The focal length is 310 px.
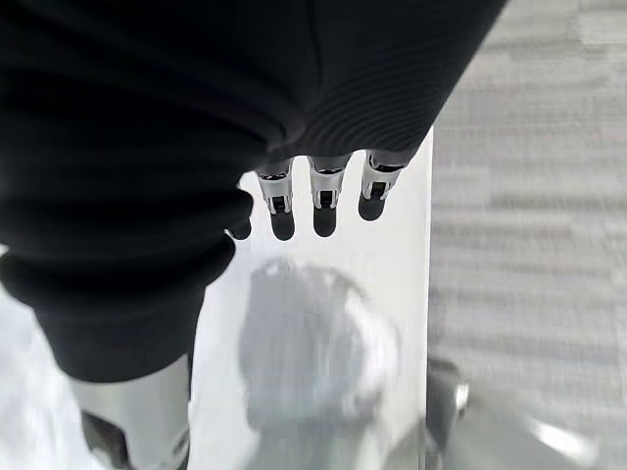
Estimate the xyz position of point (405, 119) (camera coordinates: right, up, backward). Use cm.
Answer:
(2.9, 3.6, -8.5)

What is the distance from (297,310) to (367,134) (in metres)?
0.19

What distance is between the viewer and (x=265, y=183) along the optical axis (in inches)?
5.44

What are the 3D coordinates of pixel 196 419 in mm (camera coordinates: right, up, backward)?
(-88, -146, -268)

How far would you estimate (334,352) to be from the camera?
25.0cm

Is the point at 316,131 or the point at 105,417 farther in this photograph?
the point at 316,131

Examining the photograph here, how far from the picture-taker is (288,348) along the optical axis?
258mm

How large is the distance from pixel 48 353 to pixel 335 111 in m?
0.33

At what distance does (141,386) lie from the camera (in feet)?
0.20

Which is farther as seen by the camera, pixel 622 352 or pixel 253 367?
pixel 622 352

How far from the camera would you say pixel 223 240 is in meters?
0.07

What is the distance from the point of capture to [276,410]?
257 millimetres

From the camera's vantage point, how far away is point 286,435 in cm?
25.0

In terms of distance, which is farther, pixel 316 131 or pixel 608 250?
pixel 608 250

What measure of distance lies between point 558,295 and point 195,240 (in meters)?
0.94

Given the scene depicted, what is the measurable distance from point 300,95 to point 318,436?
256 mm

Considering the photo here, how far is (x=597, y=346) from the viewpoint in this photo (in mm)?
697

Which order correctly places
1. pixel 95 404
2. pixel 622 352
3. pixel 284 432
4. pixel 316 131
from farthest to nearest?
1. pixel 622 352
2. pixel 284 432
3. pixel 316 131
4. pixel 95 404

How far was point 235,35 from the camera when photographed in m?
0.04

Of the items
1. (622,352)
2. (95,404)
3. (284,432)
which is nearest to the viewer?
(95,404)

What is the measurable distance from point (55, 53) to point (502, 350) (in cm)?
92.3

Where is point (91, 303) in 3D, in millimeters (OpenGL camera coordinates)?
(-32, -8, -49)

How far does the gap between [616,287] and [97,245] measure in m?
1.02
